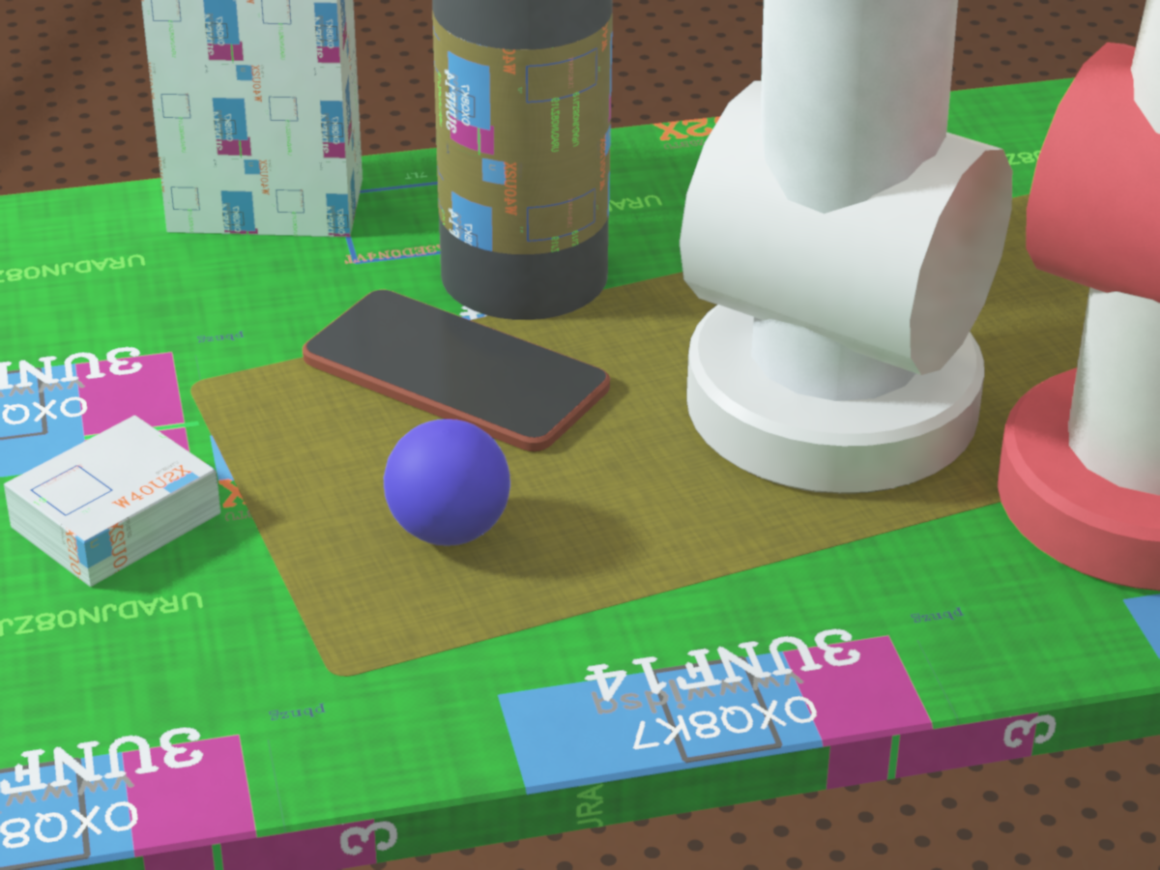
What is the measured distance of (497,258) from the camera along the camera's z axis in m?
1.246

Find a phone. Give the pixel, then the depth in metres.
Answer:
(457, 369), 1.217 metres

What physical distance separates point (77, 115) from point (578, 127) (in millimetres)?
2235

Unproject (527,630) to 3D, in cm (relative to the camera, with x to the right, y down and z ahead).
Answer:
(-2.3, 8.5, 107.5)

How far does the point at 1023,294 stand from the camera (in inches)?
50.76

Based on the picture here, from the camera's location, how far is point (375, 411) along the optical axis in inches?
47.34

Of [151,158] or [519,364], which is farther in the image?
[151,158]

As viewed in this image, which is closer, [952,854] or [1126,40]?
[952,854]

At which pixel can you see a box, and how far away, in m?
(112, 500), 1.103 m

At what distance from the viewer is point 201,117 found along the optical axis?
1.287 meters

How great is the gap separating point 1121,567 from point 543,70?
35.8 cm

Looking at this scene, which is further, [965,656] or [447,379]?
[447,379]

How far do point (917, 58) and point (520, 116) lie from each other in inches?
8.95

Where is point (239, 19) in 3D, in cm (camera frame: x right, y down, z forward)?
(-17.3, -21.0, 125.2)

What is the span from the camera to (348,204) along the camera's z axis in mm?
1316

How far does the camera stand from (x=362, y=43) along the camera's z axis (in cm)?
349.1

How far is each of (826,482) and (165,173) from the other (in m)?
0.405

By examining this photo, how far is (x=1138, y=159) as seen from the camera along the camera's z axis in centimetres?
101.3

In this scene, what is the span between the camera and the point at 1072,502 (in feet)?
3.587
